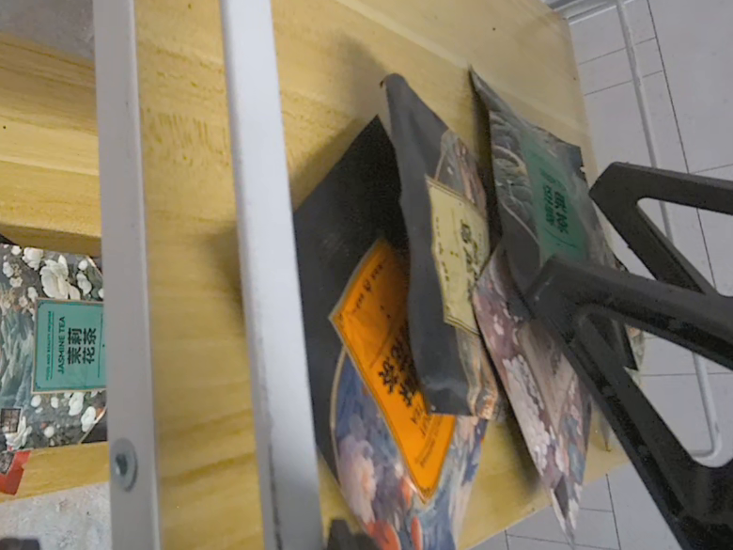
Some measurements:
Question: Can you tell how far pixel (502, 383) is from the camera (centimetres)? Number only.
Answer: 20.2

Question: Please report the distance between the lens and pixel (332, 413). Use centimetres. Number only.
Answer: 12.9

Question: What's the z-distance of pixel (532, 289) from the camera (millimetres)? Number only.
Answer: 227

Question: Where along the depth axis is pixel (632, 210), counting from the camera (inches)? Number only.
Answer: 10.1

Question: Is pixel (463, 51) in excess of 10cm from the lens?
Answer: yes

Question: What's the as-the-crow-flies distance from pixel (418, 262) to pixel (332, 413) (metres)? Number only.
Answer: 0.047

